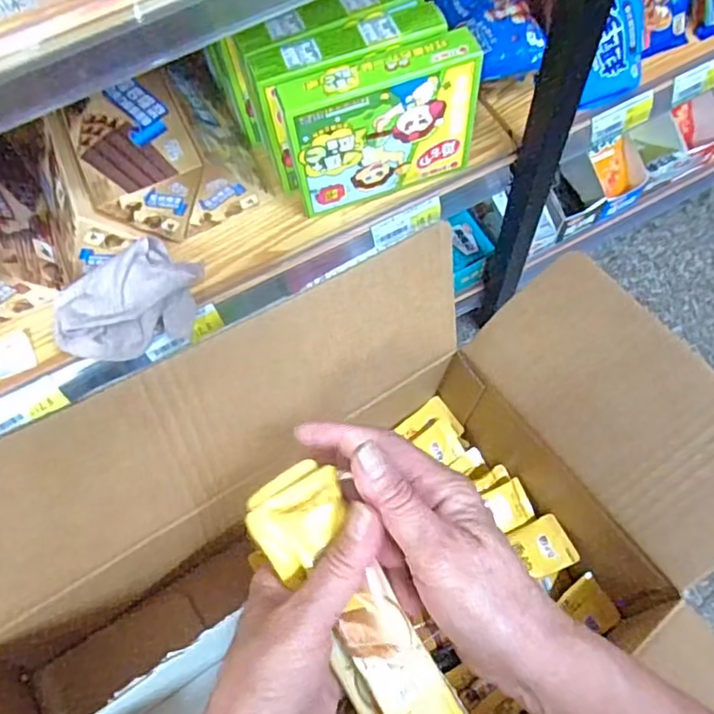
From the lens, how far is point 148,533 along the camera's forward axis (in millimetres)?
337

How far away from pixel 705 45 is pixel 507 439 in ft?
1.79

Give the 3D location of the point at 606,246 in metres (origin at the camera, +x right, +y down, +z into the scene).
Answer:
(0.423, -0.187, 1.035)

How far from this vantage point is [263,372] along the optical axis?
1.100ft

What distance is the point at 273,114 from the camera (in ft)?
1.76

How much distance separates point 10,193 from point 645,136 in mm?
855

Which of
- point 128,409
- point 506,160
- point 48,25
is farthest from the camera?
point 506,160

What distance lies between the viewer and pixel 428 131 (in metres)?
0.56

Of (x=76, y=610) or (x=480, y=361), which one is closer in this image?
(x=76, y=610)

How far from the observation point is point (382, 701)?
27.5 cm

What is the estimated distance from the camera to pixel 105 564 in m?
0.33

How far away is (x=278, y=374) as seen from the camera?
0.34 metres

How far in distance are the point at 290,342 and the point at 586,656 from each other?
20.4 centimetres

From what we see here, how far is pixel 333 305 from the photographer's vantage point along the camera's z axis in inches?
13.66

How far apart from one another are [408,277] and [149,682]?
0.26 metres

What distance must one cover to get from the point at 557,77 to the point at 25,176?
54.6 cm

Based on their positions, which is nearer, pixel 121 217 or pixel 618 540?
pixel 618 540

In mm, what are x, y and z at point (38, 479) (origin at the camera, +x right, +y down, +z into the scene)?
(-146, 56, 281)

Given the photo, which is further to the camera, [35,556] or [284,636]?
[35,556]

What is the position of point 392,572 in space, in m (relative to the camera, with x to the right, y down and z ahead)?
(0.017, 0.101, 0.287)

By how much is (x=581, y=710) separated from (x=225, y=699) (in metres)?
0.15

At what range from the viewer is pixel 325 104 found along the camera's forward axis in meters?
0.50

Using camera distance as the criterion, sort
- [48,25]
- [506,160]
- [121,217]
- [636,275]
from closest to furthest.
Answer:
1. [48,25]
2. [121,217]
3. [506,160]
4. [636,275]
